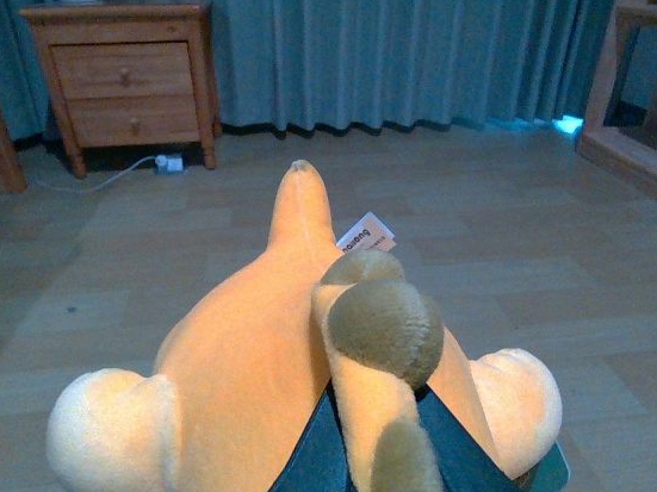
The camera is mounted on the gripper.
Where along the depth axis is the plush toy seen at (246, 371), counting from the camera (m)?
0.129 metres
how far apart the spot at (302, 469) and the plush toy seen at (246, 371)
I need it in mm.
67 millimetres
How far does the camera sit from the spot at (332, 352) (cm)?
8.1 centimetres
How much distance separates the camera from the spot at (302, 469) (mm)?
65 millimetres
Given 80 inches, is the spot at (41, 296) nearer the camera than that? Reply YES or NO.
YES
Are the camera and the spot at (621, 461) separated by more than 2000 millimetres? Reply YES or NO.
NO
